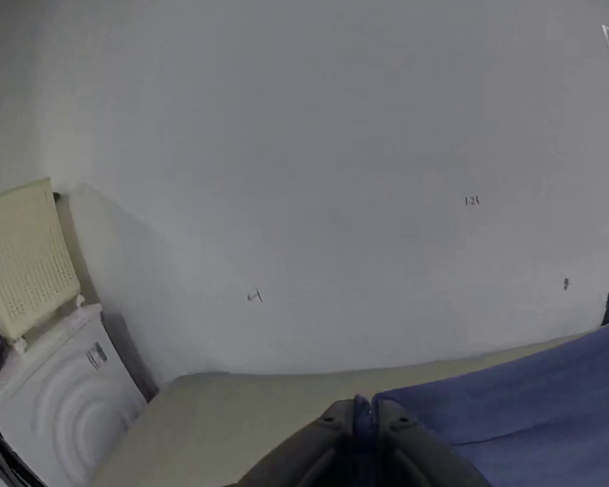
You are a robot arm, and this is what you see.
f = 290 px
[INFO] the surface at [590, 149] depth (from camera) (mm): 516
[INFO] the surface at [573, 199] depth (from camera) (mm): 567
[INFO] the surface at [304, 228] depth (from camera) (mm): 763
[INFO] the surface at [478, 173] depth (from camera) (mm): 626
[INFO] the surface at [449, 41] depth (from camera) (mm): 556
